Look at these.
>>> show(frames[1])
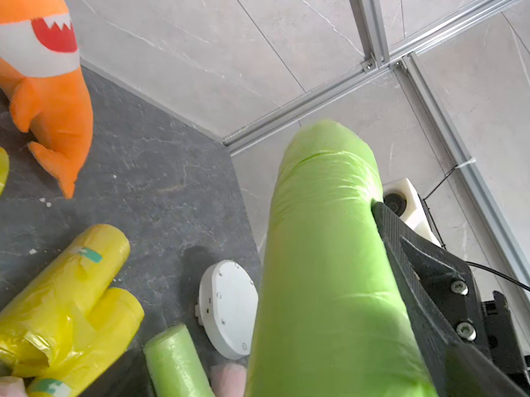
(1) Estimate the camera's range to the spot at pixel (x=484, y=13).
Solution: The scene depth at the spot at pixel (x=484, y=13) is 68.9 cm.
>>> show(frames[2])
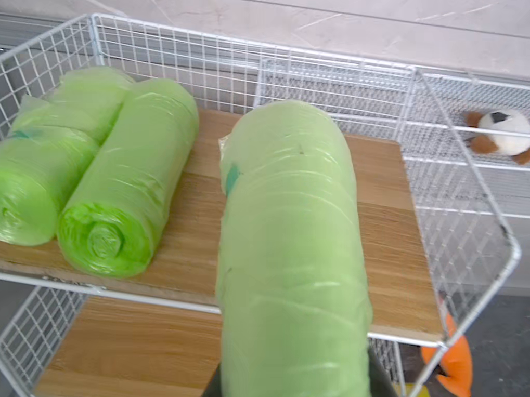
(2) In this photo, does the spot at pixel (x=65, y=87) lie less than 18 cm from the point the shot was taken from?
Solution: No.
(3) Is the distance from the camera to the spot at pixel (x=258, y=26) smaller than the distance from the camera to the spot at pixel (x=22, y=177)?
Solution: No.
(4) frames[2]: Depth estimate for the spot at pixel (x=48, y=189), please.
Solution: The image puts the spot at pixel (x=48, y=189) at a depth of 19.5 cm.
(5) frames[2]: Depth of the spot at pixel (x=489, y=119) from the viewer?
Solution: In camera coordinates, the spot at pixel (x=489, y=119) has a depth of 40.0 cm.
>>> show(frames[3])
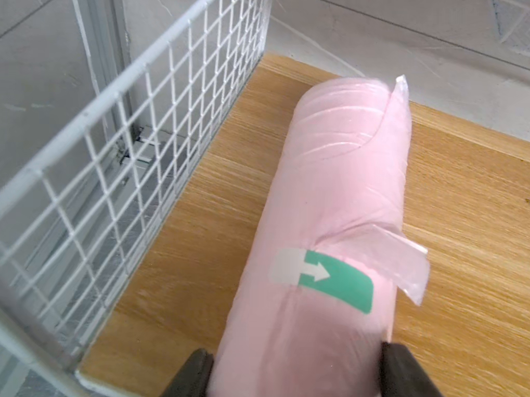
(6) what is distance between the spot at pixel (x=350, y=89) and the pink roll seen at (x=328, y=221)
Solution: As the crow flies, the spot at pixel (x=350, y=89) to the pink roll seen at (x=328, y=221) is 6.0 cm.
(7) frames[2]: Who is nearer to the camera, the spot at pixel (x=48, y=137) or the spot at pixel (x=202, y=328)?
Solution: Between the spot at pixel (x=48, y=137) and the spot at pixel (x=202, y=328), the one that comes first in depth is the spot at pixel (x=48, y=137).
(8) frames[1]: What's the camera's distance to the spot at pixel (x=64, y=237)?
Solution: The spot at pixel (x=64, y=237) is at a depth of 38.8 cm.
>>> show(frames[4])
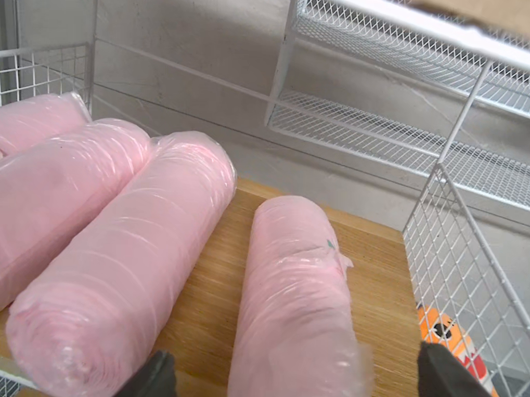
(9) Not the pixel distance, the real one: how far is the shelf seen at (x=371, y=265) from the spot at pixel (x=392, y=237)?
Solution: The actual distance between the shelf seen at (x=371, y=265) and the spot at pixel (x=392, y=237) is close to 4.8 cm.
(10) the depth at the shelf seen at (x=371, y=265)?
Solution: Looking through the camera, the shelf seen at (x=371, y=265) is about 24.7 cm away.
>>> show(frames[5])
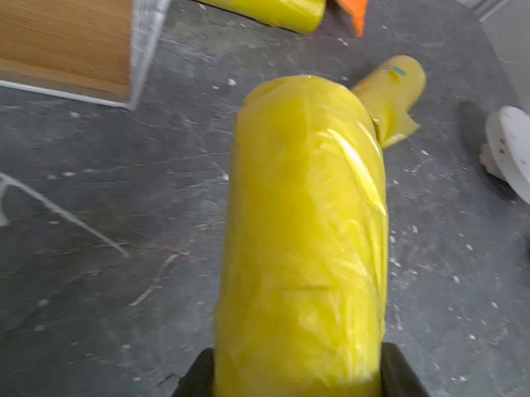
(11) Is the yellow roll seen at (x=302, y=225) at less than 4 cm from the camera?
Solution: No.
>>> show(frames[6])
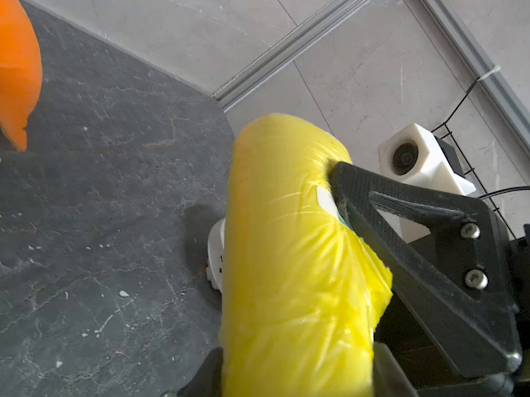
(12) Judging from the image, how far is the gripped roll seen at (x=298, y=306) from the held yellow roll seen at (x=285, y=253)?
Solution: As the crow flies, the gripped roll seen at (x=298, y=306) to the held yellow roll seen at (x=285, y=253) is 1.4 cm.
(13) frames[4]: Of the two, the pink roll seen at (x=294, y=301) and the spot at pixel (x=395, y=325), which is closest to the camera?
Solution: Looking at the pink roll seen at (x=294, y=301) and the spot at pixel (x=395, y=325), the camera sits closer to the pink roll seen at (x=294, y=301).
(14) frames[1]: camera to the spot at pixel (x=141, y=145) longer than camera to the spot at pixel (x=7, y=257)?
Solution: Yes.
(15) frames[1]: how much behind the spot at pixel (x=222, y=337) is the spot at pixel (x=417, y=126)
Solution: The spot at pixel (x=417, y=126) sits deeper in the scene than the spot at pixel (x=222, y=337), by 25.4 cm.
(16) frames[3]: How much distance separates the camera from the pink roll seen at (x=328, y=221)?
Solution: The pink roll seen at (x=328, y=221) is at a depth of 10.1 cm.
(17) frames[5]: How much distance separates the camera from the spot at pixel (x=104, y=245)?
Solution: The range from the camera to the spot at pixel (x=104, y=245) is 18.9 cm.
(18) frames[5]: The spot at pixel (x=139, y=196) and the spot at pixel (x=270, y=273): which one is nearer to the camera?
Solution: Comparing the spot at pixel (x=139, y=196) and the spot at pixel (x=270, y=273), the smaller distance from the camera belongs to the spot at pixel (x=270, y=273).
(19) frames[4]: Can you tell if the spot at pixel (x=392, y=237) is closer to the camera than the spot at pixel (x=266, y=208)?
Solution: No.
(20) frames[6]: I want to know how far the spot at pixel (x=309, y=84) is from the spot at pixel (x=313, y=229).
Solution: Between the spot at pixel (x=309, y=84) and the spot at pixel (x=313, y=229), the distance is 69.6 cm.
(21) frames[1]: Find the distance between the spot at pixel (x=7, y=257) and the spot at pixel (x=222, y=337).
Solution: The straight-line distance between the spot at pixel (x=7, y=257) and the spot at pixel (x=222, y=337) is 25.7 cm.
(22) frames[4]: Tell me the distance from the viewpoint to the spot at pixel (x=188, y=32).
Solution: From the lens, the spot at pixel (x=188, y=32) is about 41.6 cm away.
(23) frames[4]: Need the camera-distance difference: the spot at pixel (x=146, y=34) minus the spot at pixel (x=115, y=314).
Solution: With the spot at pixel (x=115, y=314) set to zero depth, the spot at pixel (x=146, y=34) sits at 30.4 cm.
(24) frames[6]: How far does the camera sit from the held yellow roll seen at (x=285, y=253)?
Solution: The held yellow roll seen at (x=285, y=253) sits 9.2 cm from the camera.
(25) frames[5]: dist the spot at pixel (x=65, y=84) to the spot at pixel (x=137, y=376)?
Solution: The real-world distance between the spot at pixel (x=65, y=84) and the spot at pixel (x=137, y=376) is approximately 14.6 cm.
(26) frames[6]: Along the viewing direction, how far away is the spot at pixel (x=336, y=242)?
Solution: The distance between the lens and the spot at pixel (x=336, y=242) is 9.6 cm.
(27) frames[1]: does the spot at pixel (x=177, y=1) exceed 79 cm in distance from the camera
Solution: No.
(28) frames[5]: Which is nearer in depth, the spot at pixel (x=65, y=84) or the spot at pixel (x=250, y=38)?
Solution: Of the spot at pixel (x=65, y=84) and the spot at pixel (x=250, y=38), the shallower in depth is the spot at pixel (x=65, y=84).
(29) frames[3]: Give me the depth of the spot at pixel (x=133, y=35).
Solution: The scene depth at the spot at pixel (x=133, y=35) is 42.2 cm.
